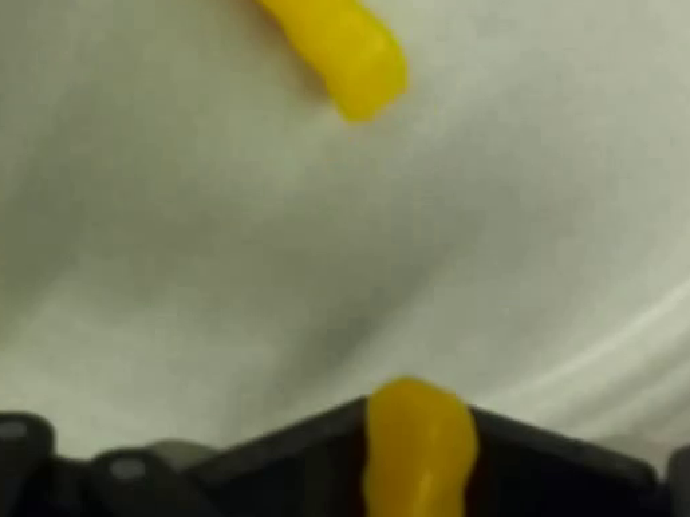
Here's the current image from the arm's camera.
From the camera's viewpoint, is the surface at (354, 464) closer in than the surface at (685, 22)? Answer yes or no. yes
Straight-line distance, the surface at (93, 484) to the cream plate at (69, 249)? That's roughly 5.1 cm.
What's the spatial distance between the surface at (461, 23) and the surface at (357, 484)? Straight line: 7.1 cm.
